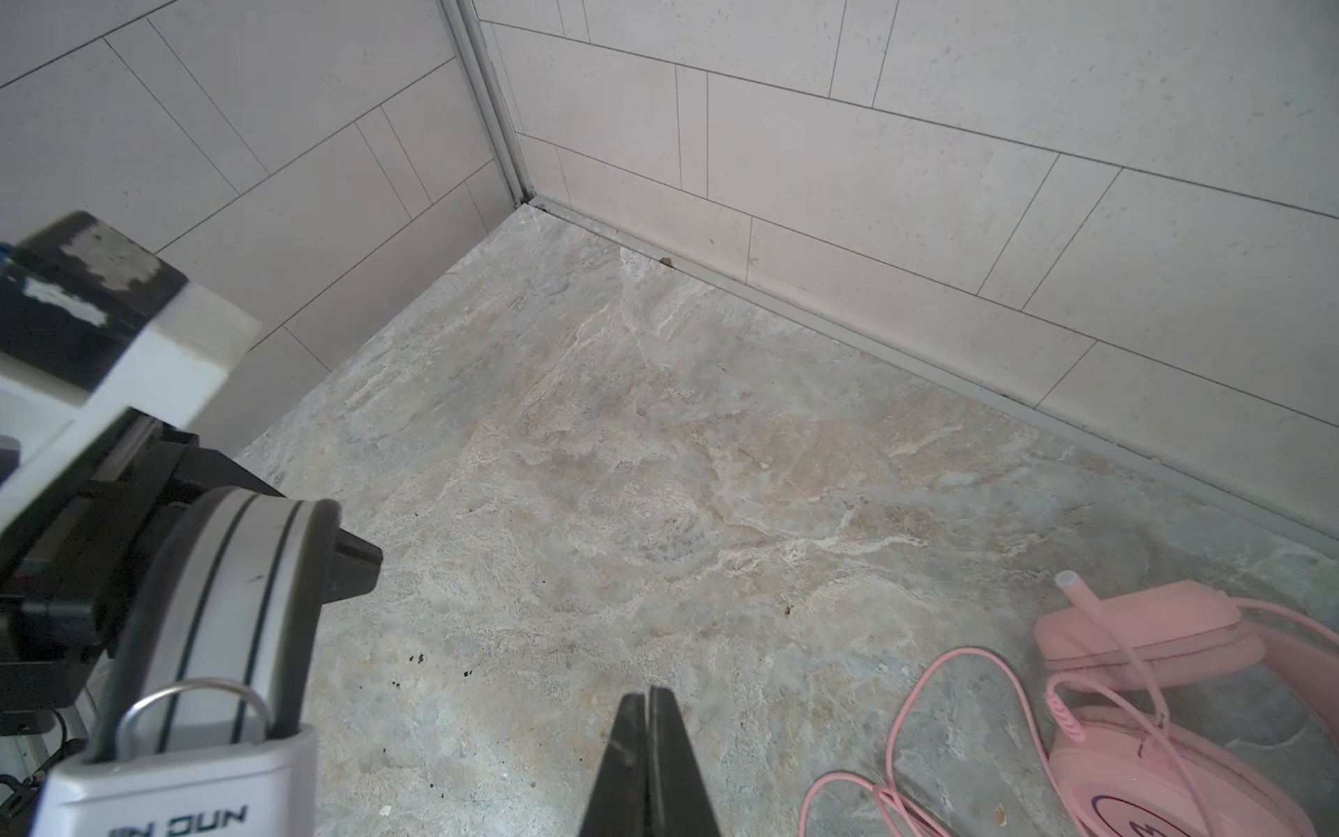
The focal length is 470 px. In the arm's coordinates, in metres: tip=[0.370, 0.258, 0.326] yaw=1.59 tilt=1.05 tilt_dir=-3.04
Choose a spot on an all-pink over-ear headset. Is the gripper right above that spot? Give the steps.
All-pink over-ear headset: pixel (1141, 780)
Where the gripper would land: (693, 762)
Error right in the image ≈ 0.241 m
Error up in the image ≈ -0.011 m
Image right, in the arm's axes = (cos(yaw), sin(yaw)) = (cos(1.59), sin(1.59)) = (-0.019, 1.000)
Image up, in the arm's axes = (-sin(yaw), cos(yaw)) = (-1.000, -0.019)
Move = error right · image right + error up · image up = 0.241 · (-0.019, 1.000) + (-0.011) · (-1.000, -0.019) = (0.006, 0.241) m
New position = tip + move = (0.370, 0.258) + (0.006, 0.241) = (0.376, 0.499) m
Distance to move = √(0.006² + 0.241²) = 0.241 m
Lined up (within 0.02 m)? 0.241 ≥ 0.02, so no
